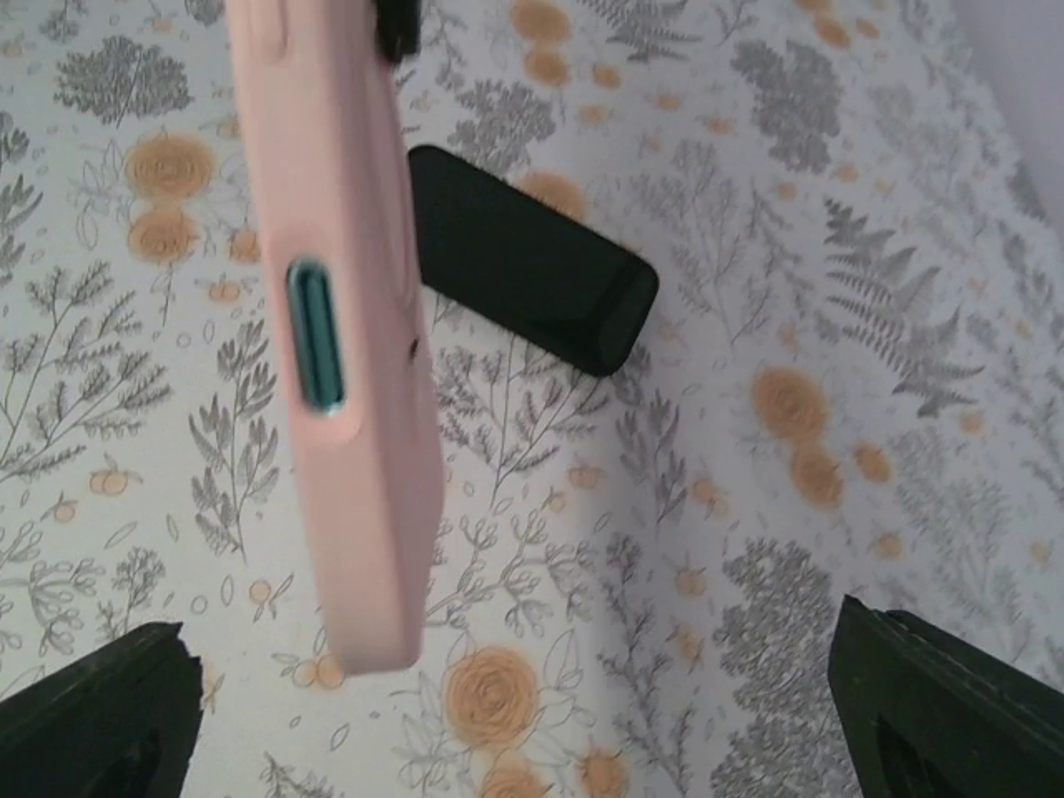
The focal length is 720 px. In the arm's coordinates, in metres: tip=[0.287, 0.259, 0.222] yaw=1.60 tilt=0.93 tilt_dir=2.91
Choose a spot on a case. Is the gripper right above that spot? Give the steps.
Case: at (344, 250)
Spot straight below the gripper: (368, 716)
Offset right in the image ≈ -0.031 m
Offset up in the image ≈ 0.042 m
Image right, in the arm's axes = (cos(yaw), sin(yaw)) = (cos(1.60), sin(1.60)) = (-0.029, 1.000)
Image up, in the arm's axes = (-sin(yaw), cos(yaw)) = (-1.000, -0.029)
Move = offset right × image right + offset up × image up = -0.031 × (-0.029, 1.000) + 0.042 × (-1.000, -0.029) = (-0.041, -0.032) m
Goal = tip + move = (0.287, 0.259) + (-0.041, -0.032) = (0.246, 0.227) m
Distance to move = √((-0.041)² + (-0.032)²) = 0.052 m
Lined up (within 0.02 m)? 0.052 ≥ 0.02, so no
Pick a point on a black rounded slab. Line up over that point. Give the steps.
Black rounded slab: at (534, 260)
Spot straight below the gripper: (368, 716)
Offset right in the image ≈ 0.063 m
Offset up in the image ≈ 0.215 m
Image right, in the arm's axes = (cos(yaw), sin(yaw)) = (cos(1.60), sin(1.60)) = (-0.029, 1.000)
Image up, in the arm's axes = (-sin(yaw), cos(yaw)) = (-1.000, -0.029)
Move = offset right × image right + offset up × image up = 0.063 × (-0.029, 1.000) + 0.215 × (-1.000, -0.029) = (-0.217, 0.057) m
Goal = tip + move = (0.287, 0.259) + (-0.217, 0.057) = (0.070, 0.316) m
Distance to move = √((-0.217)² + 0.057²) = 0.224 m
Lined up before the move (within 0.02 m)? 0.224 ≥ 0.02, so no
